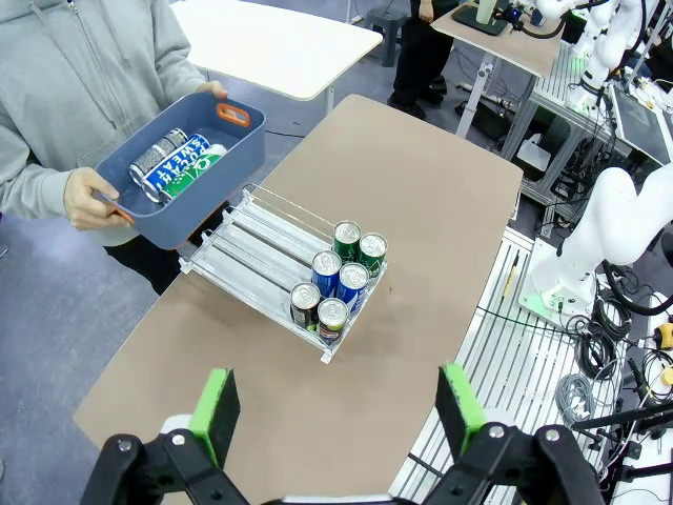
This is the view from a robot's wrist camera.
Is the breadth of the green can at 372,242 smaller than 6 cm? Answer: Yes.
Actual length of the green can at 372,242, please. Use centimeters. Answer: Roughly 7.7 cm.
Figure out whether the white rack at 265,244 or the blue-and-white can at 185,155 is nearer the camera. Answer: The blue-and-white can.
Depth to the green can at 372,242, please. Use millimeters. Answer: Roughly 688 mm.
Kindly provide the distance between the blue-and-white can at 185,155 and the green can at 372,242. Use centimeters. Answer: Roughly 38.1 cm.
